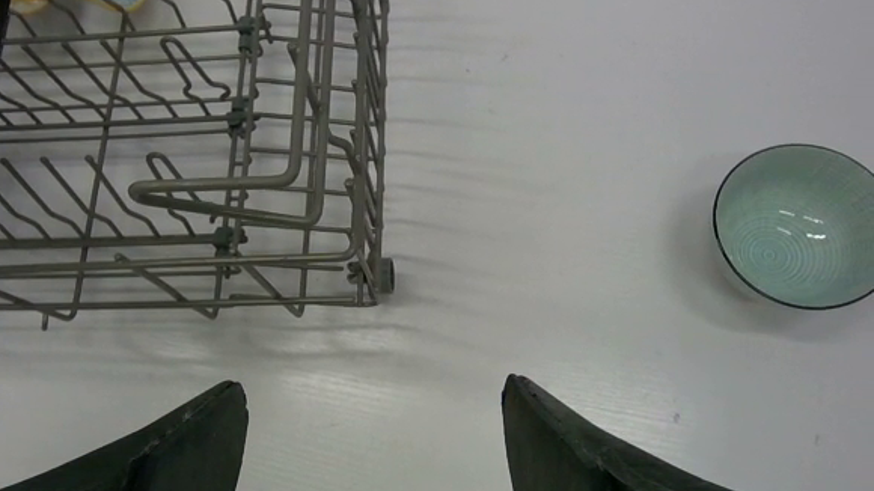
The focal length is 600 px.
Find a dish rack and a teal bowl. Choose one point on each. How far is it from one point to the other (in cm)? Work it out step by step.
Dish rack: at (175, 152), depth ~ 46.8 cm
Teal bowl: at (794, 205), depth ~ 40.5 cm
Gap in the image plane ~ 45.1 cm
Depth gap = 46.8 - 40.5 = 6.3 cm
Straight-line distance = sqrt(gap in the image plane**2 + depth gap**2) = sqrt(45.1**2 + 6.3**2) = 45.5 cm
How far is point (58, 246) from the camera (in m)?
0.451
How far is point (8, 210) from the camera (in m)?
0.462
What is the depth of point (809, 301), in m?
0.381
